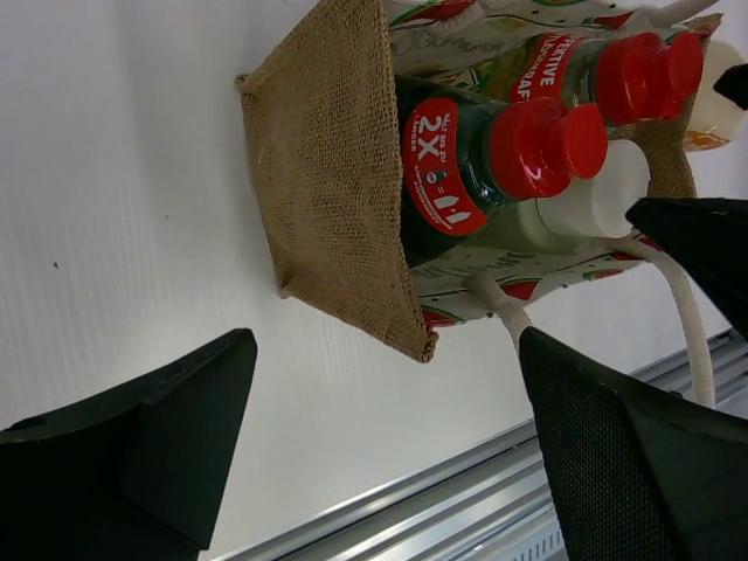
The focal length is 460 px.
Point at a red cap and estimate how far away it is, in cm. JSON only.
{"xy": [544, 143], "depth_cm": 13.1}
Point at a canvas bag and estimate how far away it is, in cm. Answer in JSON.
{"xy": [318, 102], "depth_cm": 19.4}
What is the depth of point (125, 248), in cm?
25.4
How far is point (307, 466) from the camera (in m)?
0.330
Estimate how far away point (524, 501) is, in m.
0.457
